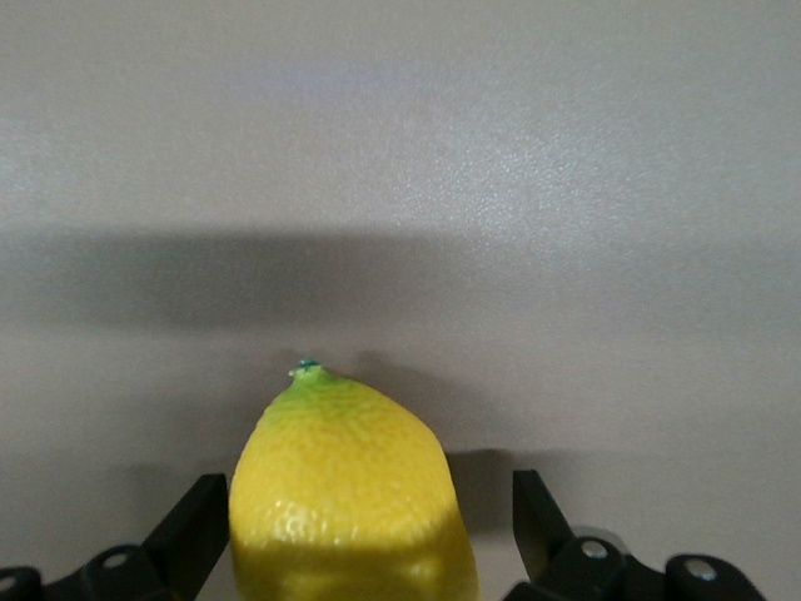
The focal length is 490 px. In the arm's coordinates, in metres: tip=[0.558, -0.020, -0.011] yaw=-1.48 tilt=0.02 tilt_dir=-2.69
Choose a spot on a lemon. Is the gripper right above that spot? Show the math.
Lemon: pixel (343, 503)
Where the gripper would land: (371, 478)
Error right in the image ~ -0.003 m
Error up in the image ~ 0.023 m (measured parallel to the ground, though from here the point appears below the landing spot)
Image right, in the arm's axes = (cos(yaw), sin(yaw)) = (cos(-1.48), sin(-1.48)) = (0.091, -0.996)
Image up, in the arm's axes = (-sin(yaw), cos(yaw)) = (0.996, 0.091)
Move = error right * image right + error up * image up = -0.003 * (0.091, -0.996) + 0.023 * (0.996, 0.091) = (0.023, 0.005) m
New position = tip + move = (0.558, -0.020) + (0.023, 0.005) = (0.581, -0.015) m
Distance to move = sqrt(0.023**2 + 0.005**2) = 0.024 m
Lined up (within 0.02 m)? 0.024 >= 0.02, so no
